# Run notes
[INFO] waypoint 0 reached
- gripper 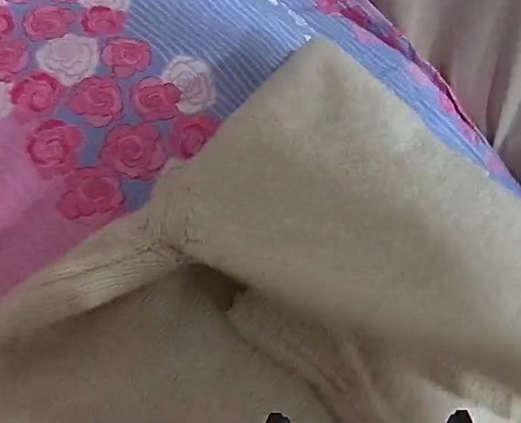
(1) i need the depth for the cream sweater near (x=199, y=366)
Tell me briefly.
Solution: Roughly 0.182 m from the viewpoint.
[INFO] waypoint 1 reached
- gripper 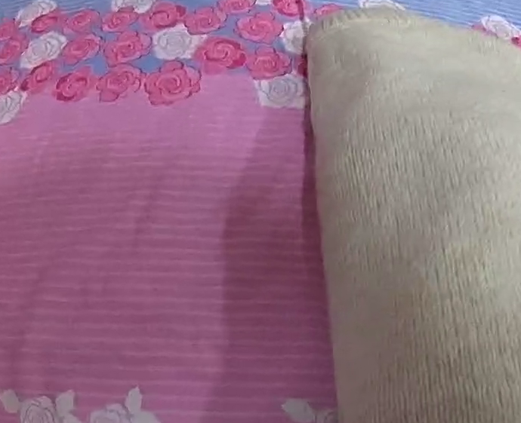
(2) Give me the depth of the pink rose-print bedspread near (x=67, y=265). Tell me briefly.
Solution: It's about 0.232 m away.
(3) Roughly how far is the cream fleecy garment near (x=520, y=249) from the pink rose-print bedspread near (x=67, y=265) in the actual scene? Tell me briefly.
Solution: 0.220 m or so.
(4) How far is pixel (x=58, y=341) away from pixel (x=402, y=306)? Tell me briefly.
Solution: approx 0.164 m
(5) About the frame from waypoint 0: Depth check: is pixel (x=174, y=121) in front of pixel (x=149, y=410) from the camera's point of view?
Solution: no
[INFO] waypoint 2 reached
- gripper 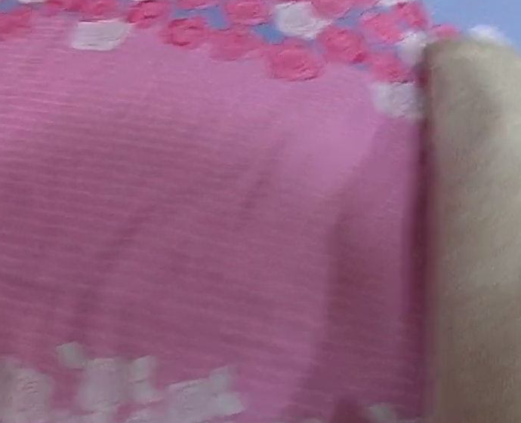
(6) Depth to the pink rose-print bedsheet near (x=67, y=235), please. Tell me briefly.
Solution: Maybe 0.214 m.
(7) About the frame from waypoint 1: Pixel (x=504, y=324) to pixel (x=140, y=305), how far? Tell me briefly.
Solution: Around 0.168 m.
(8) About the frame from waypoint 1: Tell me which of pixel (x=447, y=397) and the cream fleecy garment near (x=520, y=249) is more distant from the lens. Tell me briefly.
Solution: It would be the cream fleecy garment near (x=520, y=249).
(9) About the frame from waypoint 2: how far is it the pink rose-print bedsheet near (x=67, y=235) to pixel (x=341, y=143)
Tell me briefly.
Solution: I'd say 0.162 m.
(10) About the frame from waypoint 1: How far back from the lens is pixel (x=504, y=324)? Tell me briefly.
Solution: 0.155 m from the camera.
